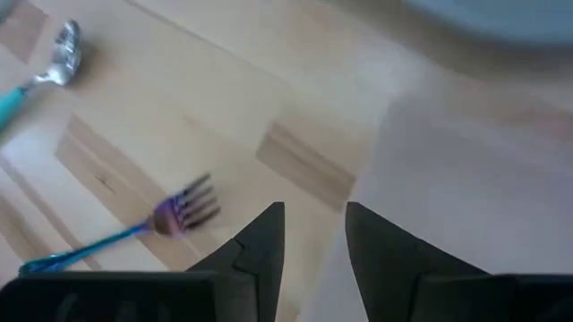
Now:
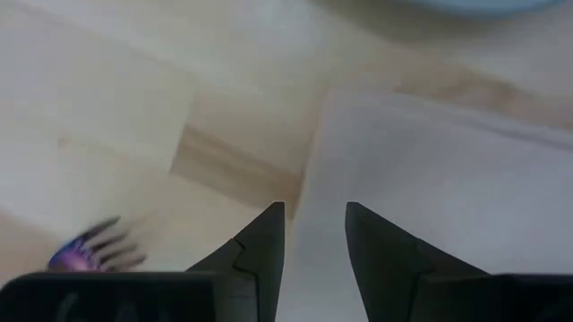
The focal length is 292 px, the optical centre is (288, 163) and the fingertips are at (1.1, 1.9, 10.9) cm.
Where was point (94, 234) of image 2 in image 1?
[190, 190]
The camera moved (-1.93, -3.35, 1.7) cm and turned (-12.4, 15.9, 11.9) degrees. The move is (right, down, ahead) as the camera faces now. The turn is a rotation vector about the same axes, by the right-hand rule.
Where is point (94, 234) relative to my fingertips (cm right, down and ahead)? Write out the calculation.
Same point in image 1: (190, 190)
Lens distortion: small
With the camera's turn undone = (190, 190) rotated by (12.4, -15.9, -11.9) degrees = (91, 158)
Parallax in y = 158 − 234 = -76 px
Pixels from centre = 158 − 163 = -5 px
Depth = (focal length × move down − pixels from centre × move ahead) ÷ parallax = (292 × (-3.35) − (-5) × 1.7) ÷ (-76) = (-978.2 − (-8.5)) ÷ (-76) = -969.7 ÷ (-76) = 12.8 cm
Right of the camera = (x − centre x) × depth ÷ focal length = (94 − 288) × 12.8 ÷ 292 = -8.5 cm
Down from the camera = (y − centre y) × depth ÷ focal length = (234 − 163) × 12.8 ÷ 292 = 3.1 cm
From the fingertips = (right, down, depth) − fingertips = (-8.5, 3.1, 12.8) − (1.1, 1.9, 10.9) = (-9.6, 1.2, 1.9) cm
Is that point where the fingertips would close? no
